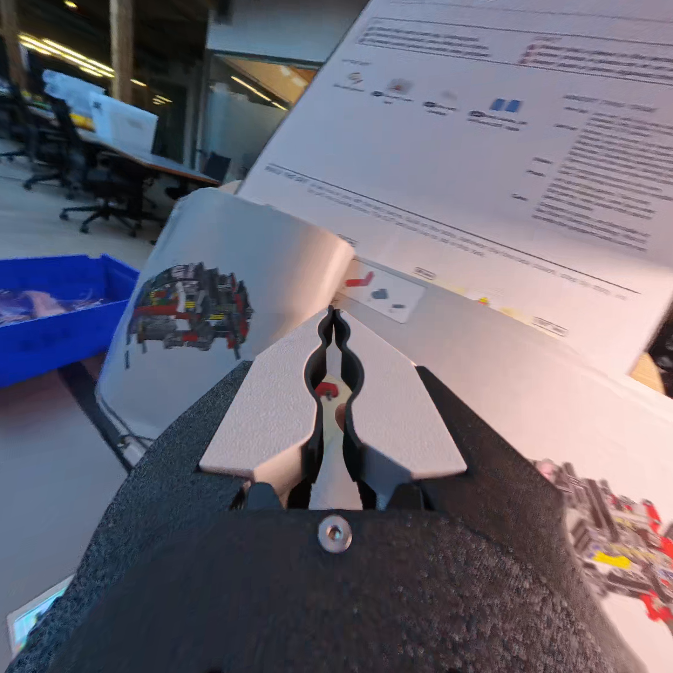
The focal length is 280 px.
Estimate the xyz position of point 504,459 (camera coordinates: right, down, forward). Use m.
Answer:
(0.039, 0.029, 0.066)

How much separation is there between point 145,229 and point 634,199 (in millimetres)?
4105

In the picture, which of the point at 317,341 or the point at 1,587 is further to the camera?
the point at 1,587

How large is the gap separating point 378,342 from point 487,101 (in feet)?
0.678

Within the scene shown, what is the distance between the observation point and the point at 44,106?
12.734ft

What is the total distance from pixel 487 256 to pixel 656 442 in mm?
118

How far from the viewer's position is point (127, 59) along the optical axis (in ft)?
12.799

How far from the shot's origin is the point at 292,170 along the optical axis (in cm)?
22.4

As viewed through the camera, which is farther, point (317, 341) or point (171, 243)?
point (171, 243)

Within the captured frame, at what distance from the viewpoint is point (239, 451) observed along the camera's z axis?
0.221 ft

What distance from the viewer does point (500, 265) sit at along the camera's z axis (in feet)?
0.541

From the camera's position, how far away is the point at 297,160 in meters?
0.225

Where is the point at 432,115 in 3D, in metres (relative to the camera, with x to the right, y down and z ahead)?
(0.069, -0.159, 0.203)

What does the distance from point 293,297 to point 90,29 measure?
7.980 meters

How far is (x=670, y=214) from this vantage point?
0.148 meters

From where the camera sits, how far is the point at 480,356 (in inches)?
5.75

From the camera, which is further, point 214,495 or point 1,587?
point 1,587

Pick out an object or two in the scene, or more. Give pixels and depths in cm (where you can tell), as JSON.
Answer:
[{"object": "blue bin", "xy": [54, 313]}, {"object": "curled booklet page", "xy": [225, 262], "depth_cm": 20.0}]
